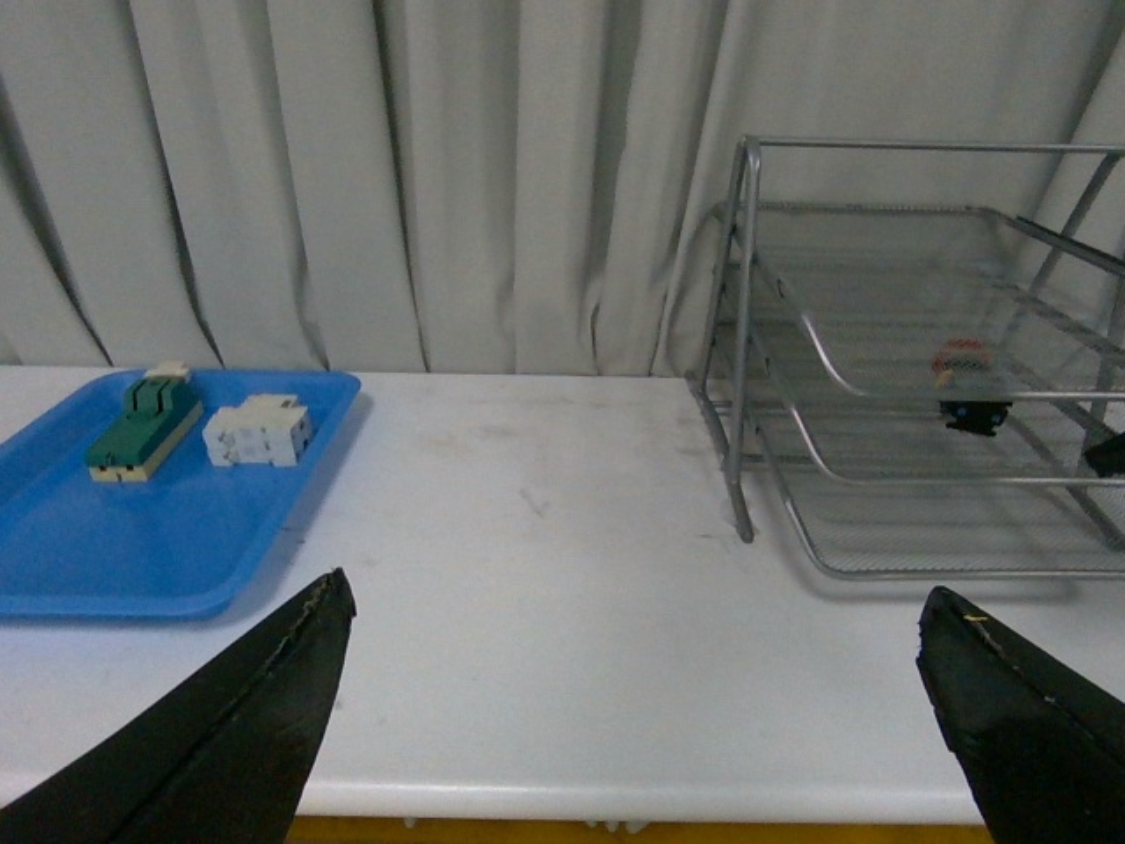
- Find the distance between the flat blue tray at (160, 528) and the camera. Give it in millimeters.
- ~523 mm
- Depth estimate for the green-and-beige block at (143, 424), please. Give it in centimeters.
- ~59.8 cm
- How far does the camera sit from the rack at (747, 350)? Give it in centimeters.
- ~53.1 cm
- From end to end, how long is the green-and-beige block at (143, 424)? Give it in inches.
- ~4.8 in
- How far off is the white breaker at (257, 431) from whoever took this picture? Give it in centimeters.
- ~57.9 cm
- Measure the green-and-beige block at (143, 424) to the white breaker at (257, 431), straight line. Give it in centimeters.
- ~10.9 cm
